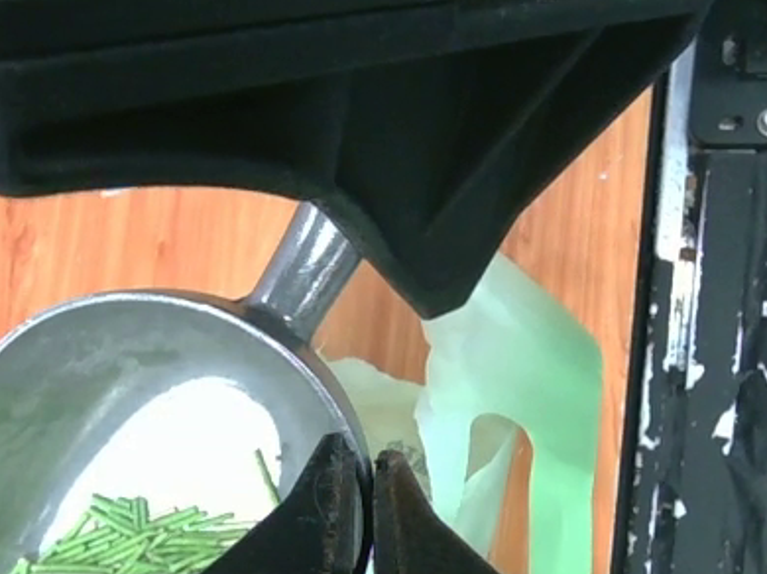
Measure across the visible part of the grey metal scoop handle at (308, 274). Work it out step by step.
Actual size ≈ 1.4 cm
Edges: (274, 252), (339, 293)
Apparent size = sqrt((339 - 274)^2 + (293 - 252)^2) = 77 px
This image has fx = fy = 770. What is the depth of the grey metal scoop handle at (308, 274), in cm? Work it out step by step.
Depth = focal length * actual size / apparent size = 770 * 1.4 / 77 = 14.0 cm
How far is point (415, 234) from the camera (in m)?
0.123
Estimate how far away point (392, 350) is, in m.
0.398
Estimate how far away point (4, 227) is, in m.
0.479
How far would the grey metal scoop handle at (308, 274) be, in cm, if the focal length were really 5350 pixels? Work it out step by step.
Depth = focal length * actual size / apparent size = 5350 * 1.4 / 77 = 97.3 cm
